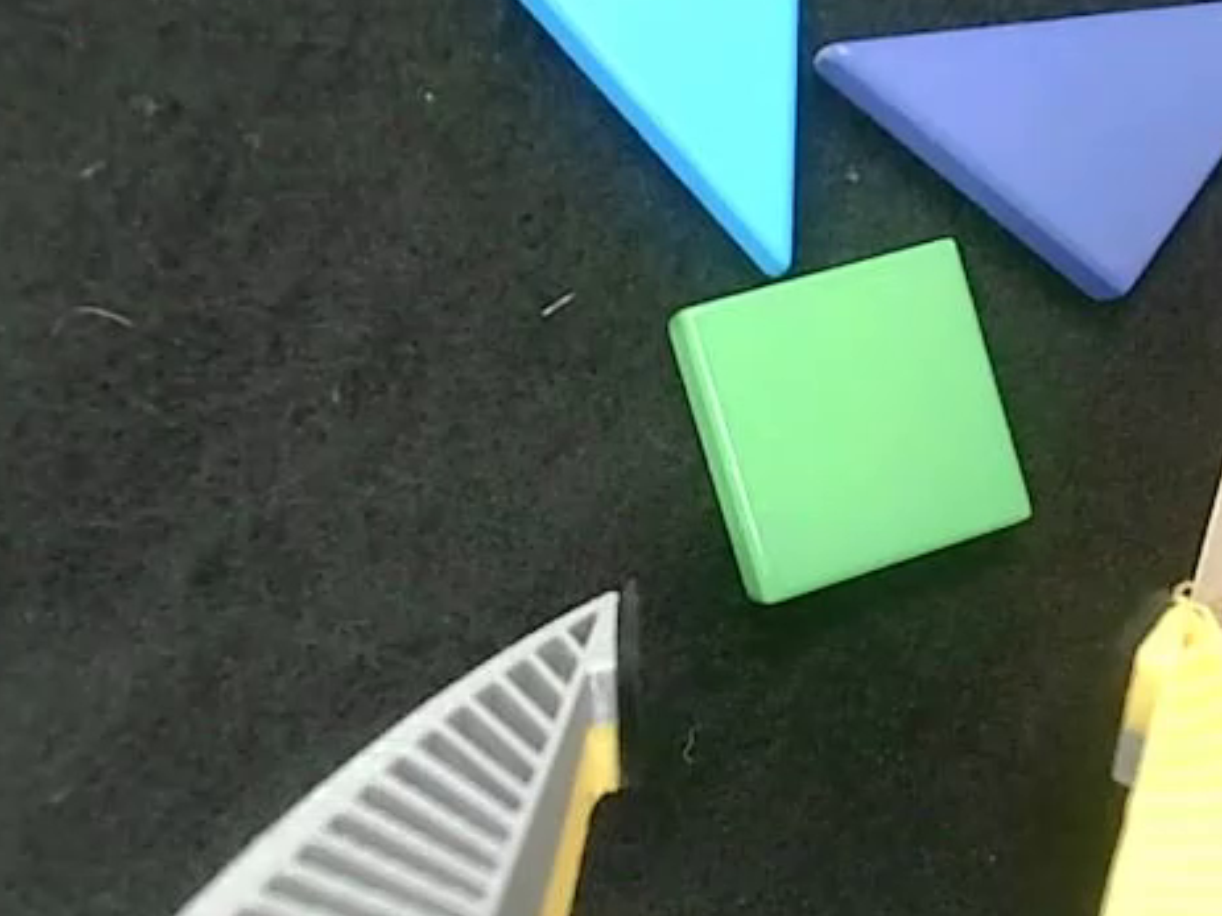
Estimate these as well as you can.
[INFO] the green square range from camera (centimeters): 13.9
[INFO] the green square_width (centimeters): 3.6
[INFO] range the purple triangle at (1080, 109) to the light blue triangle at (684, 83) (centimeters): 4.8
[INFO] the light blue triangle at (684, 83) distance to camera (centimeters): 13.6
